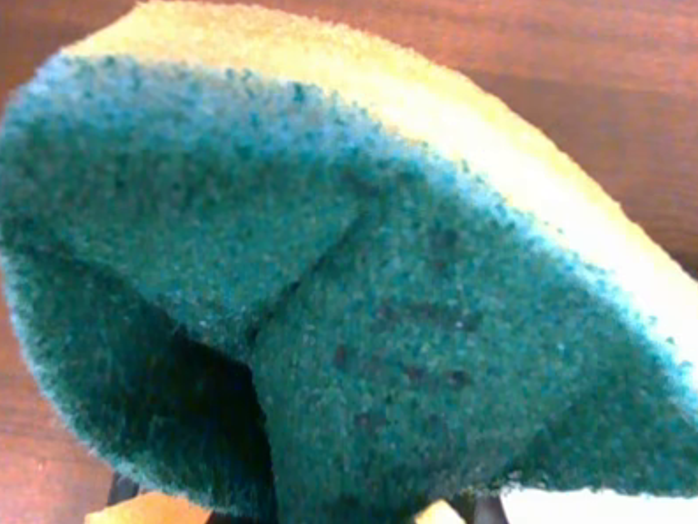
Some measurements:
Question: How far from the camera would you say the sponge at pixel column 334, row 277 is?
Answer: 6.0 cm.

Question: What is the distance between pixel column 304, row 350 and the sponge at pixel column 334, row 277, measured point to point?
Answer: 1.0 cm.

Question: how far away is pixel column 423, row 52 from the camera in this shot
Answer: 39.3 cm.

